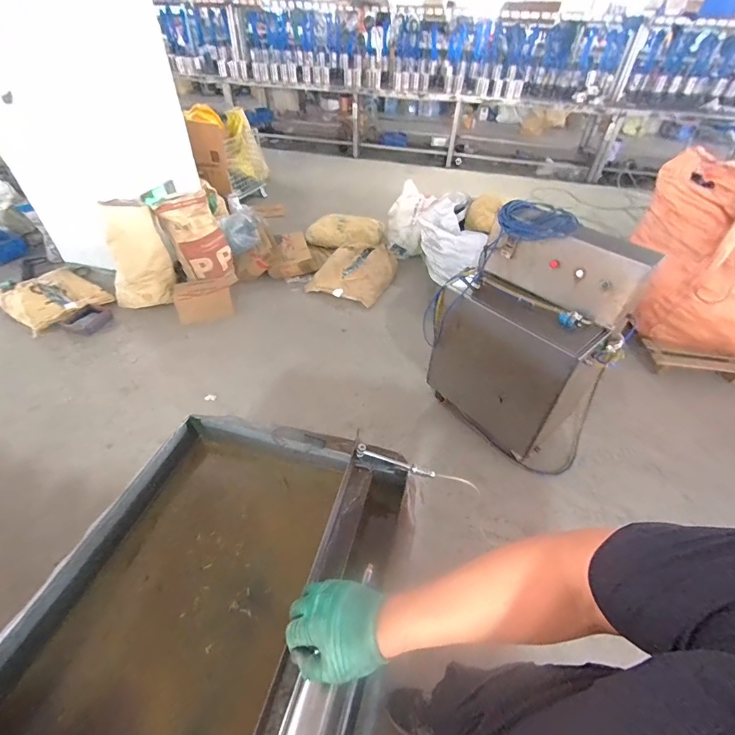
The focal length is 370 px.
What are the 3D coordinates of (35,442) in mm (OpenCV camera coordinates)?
(-1589, 360, 1796)

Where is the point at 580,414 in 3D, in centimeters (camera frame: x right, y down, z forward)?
(111.7, 24.8, 195.6)

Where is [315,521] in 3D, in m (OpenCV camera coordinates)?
(-0.128, 0.379, 0.921)

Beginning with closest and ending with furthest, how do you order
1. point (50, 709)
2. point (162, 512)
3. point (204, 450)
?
point (50, 709)
point (162, 512)
point (204, 450)

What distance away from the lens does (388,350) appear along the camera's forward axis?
247.3 centimetres

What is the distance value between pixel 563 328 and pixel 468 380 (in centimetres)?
51.0

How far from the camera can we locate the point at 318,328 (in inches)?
104.60

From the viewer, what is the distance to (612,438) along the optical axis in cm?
191.9

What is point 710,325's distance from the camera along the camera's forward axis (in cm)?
218.9

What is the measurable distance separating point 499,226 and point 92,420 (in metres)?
2.187

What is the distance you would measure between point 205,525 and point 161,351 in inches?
74.40

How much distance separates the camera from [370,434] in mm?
1902

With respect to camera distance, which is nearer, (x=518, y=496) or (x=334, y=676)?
(x=334, y=676)

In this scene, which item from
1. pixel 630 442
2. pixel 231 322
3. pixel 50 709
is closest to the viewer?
pixel 50 709

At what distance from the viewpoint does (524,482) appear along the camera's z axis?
1729mm

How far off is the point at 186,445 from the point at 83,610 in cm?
36.5

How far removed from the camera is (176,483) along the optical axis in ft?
3.027

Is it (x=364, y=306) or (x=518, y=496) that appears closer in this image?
(x=518, y=496)

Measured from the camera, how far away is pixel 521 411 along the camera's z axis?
166.3 cm

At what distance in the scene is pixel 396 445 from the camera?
1848 millimetres

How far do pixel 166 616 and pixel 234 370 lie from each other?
1.631 m

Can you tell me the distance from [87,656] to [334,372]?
6.040 ft

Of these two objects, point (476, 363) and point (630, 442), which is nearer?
point (476, 363)
